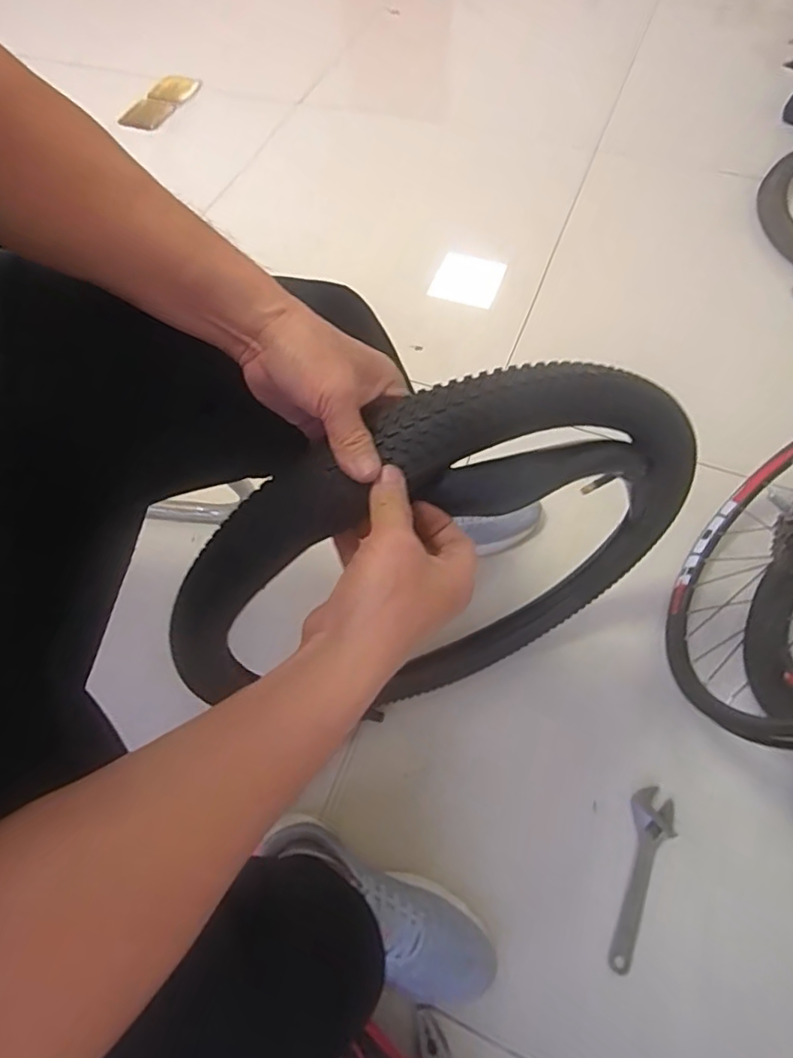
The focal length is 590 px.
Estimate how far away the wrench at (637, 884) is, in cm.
67.2
